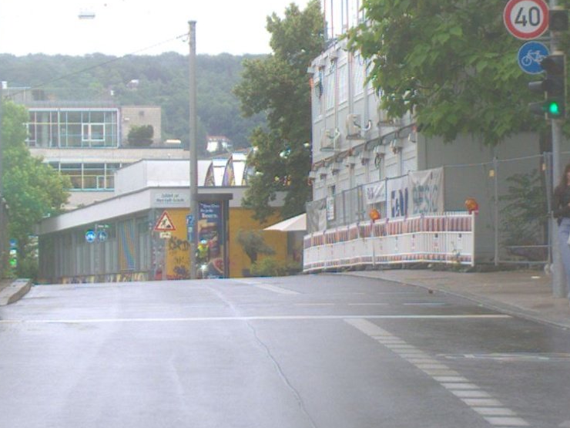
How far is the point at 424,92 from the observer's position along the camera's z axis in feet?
169

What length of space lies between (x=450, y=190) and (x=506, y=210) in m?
2.22

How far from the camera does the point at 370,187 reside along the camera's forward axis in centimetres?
6505

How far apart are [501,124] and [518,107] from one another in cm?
239

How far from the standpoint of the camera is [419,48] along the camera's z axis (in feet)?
163

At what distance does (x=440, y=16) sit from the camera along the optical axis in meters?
49.5

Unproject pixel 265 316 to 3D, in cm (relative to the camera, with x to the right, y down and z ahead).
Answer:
(-22, 116, 3019)

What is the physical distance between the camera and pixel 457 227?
51.6 metres

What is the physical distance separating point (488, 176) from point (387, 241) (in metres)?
6.47

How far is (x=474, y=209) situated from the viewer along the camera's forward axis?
5027 cm

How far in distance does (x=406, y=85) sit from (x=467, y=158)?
10.4 feet

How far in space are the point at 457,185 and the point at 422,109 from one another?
180 centimetres

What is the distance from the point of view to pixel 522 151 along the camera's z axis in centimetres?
5476

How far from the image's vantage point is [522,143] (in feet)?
180

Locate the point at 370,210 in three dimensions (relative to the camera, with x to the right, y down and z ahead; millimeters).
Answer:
(2103, -68, 65237)

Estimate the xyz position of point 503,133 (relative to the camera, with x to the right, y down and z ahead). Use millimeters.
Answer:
(4527, -1661, 54724)

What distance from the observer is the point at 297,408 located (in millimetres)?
17802
